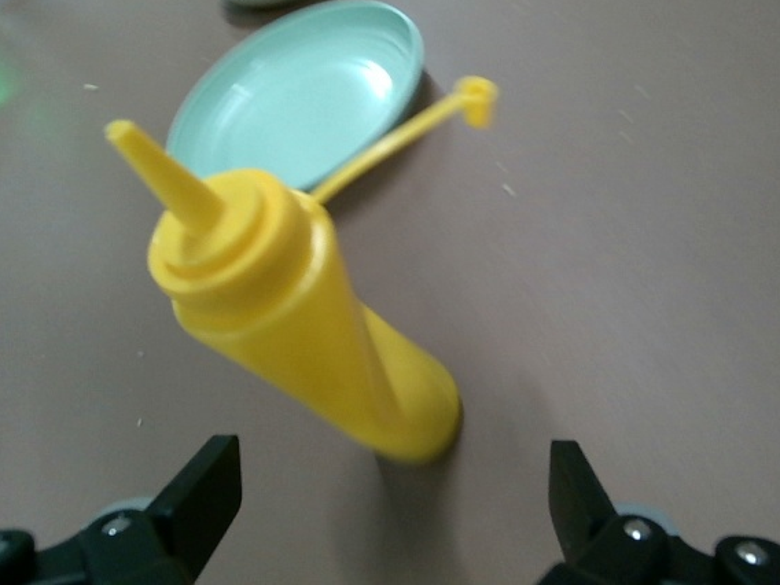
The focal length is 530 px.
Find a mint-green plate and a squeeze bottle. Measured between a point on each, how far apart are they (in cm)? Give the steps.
Mint-green plate: pixel (326, 77), depth ≈ 40.5 cm
Squeeze bottle: pixel (243, 254), depth ≈ 12.9 cm
Difference in the image plane ≈ 14.2 cm
Depth difference = 40.5 − 12.9 = 27.6 cm
Distance = √(difference in the image plane² + depth difference²) = √(14.2² + 27.6²) = 31.0 cm
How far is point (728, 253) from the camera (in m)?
0.23
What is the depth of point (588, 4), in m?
0.36
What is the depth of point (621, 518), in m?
0.11
